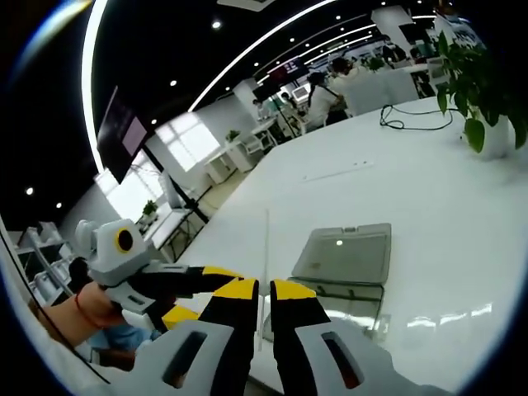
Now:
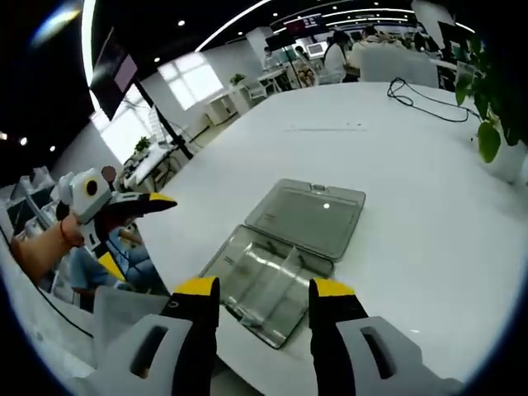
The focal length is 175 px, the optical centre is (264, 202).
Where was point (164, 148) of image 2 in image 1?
[180, 212]
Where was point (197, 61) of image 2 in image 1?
[191, 121]
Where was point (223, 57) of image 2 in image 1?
[215, 114]
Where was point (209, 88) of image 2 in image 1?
[206, 148]
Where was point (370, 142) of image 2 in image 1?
[379, 176]
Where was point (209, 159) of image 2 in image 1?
[229, 220]
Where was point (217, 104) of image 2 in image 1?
[217, 163]
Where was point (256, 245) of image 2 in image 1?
hidden
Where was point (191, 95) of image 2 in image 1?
[191, 156]
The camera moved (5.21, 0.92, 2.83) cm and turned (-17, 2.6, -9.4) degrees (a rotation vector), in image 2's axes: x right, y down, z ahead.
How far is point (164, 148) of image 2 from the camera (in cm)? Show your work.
In image 1: (180, 212)
Lens distortion: too large to triangulate
Depth ≈ 80.7 cm
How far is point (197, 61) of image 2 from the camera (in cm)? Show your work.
In image 1: (191, 121)
Lens distortion: too large to triangulate
Depth ≈ 384.3 cm
